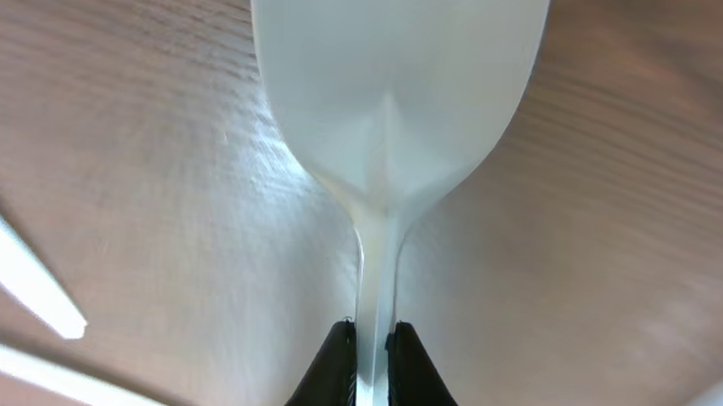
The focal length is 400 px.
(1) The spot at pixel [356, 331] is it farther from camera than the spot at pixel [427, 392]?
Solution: yes
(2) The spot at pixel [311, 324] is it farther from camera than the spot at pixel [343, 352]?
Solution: yes
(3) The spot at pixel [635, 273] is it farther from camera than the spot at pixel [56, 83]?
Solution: yes
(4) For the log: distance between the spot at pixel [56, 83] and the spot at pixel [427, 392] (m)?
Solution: 0.119 meters
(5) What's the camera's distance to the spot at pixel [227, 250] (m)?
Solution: 0.137 meters
